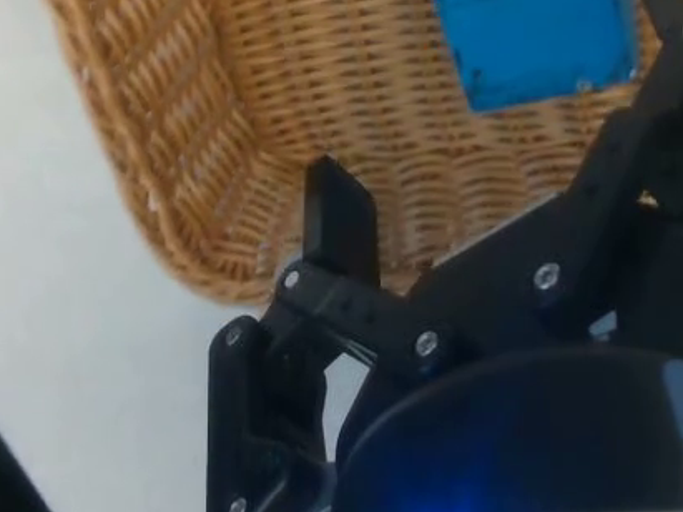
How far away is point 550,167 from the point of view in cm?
36.3

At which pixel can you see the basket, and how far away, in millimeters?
(132, 67), 340 millimeters

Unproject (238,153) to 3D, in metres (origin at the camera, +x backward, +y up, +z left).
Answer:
(-0.386, 0.039, 0.039)

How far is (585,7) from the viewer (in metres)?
0.281

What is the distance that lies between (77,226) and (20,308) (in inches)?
2.61

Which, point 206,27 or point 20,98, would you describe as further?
point 20,98

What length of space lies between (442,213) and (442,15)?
9.2 cm

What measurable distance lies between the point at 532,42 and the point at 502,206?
8.1 cm

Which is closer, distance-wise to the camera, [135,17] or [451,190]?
[135,17]

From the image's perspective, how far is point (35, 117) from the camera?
425 millimetres

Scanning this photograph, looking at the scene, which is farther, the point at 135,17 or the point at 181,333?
the point at 181,333

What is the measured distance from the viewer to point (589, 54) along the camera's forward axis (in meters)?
0.289

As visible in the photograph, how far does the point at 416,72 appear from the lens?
36.3 cm

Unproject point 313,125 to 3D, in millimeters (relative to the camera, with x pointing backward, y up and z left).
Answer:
(-384, 50, 11)

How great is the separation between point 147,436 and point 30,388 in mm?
64

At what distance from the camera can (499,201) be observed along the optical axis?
1.185 feet

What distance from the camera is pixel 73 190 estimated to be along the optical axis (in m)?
0.444

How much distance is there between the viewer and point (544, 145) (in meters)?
0.368
